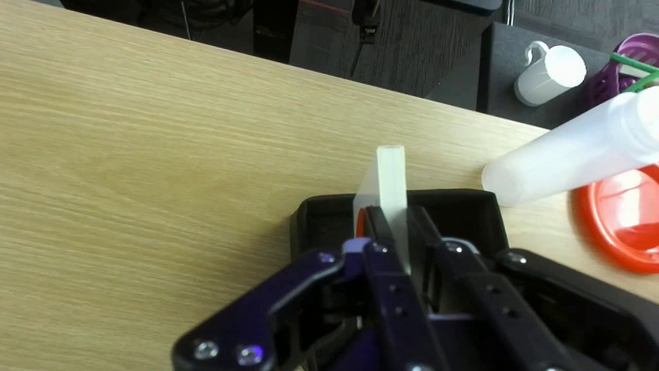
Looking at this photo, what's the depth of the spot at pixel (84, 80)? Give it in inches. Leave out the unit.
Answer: 13.4
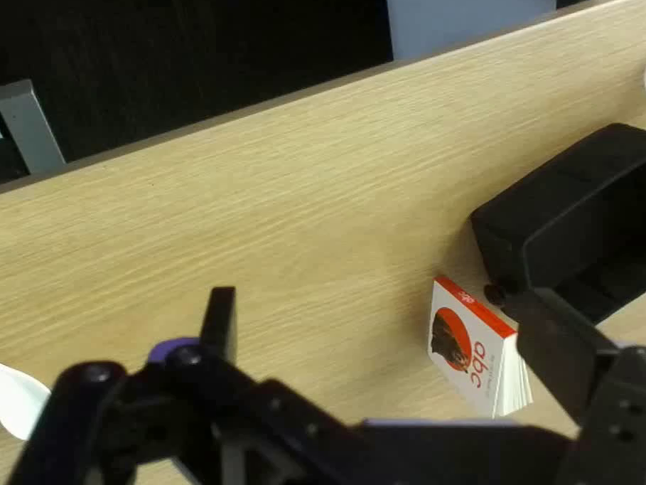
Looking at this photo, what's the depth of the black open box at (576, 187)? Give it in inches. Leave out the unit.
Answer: 18.0
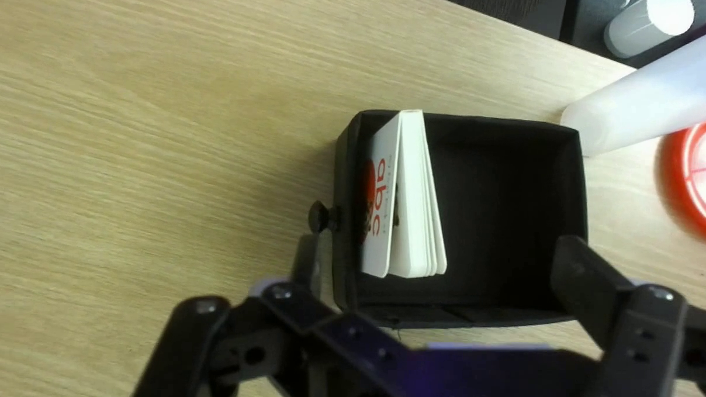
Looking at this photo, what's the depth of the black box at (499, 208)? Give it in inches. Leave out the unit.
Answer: 13.9
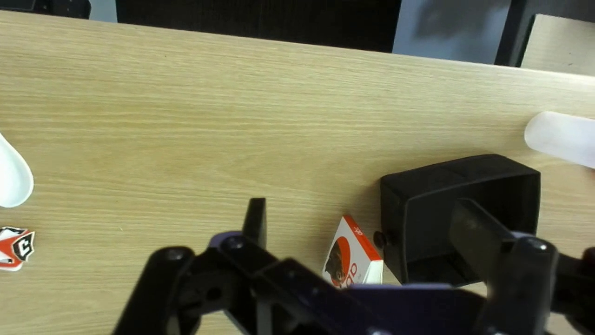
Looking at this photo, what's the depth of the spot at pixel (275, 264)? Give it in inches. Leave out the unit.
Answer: 3.8
